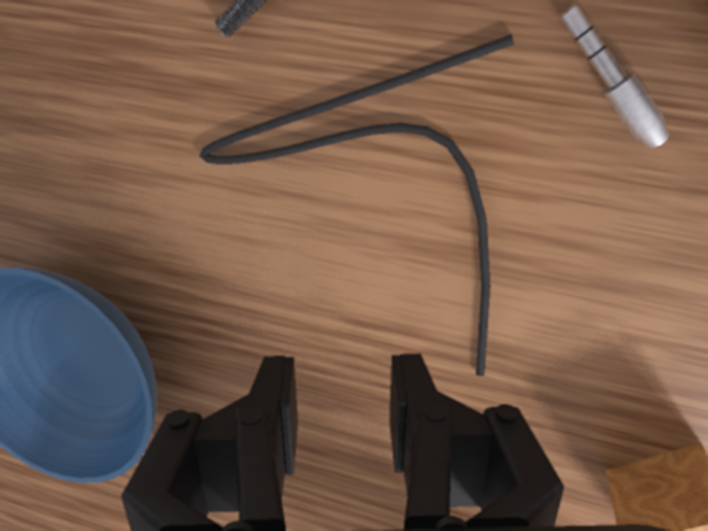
Find the distance between the bowl located at [71, 379] and the plug located at [618, 83].
[A] 62.3 centimeters
[B] 14.0 centimeters
[C] 29.5 centimeters
[D] 131.5 centimeters
=> [C]
Estimate how far from the lens the bowl located at [71, 379] is.
[A] 30.7 centimeters
[B] 47.9 centimeters
[C] 12.6 centimeters
[D] 19.7 centimeters
=> [A]
If I'm looking through this camera, how far away is the plug located at [618, 83]?
[A] 28.3 centimeters
[B] 18.6 centimeters
[C] 43.1 centimeters
[D] 12.2 centimeters
=> [B]
Find the depth of the point at [628, 169].
[A] 20.1 centimeters
[B] 11.7 centimeters
=> [A]
Could you figure out which of the point at [704, 387] and the point at [378, 481] is farther away?
[A] the point at [378, 481]
[B] the point at [704, 387]
=> [A]
Which one's nearer, the point at [33, 141] or the point at [683, 462]?
[A] the point at [683, 462]
[B] the point at [33, 141]
=> [A]
How far from the camera would you say the point at [687, 177] is?
[A] 19.7 centimeters
[B] 11.6 centimeters
[C] 33.6 centimeters
=> [A]
What's the distance to the point at [321, 173] from the camera position?
[A] 142.4 centimeters
[B] 42.5 centimeters
[C] 77.8 centimeters
[D] 23.2 centimeters
=> [D]
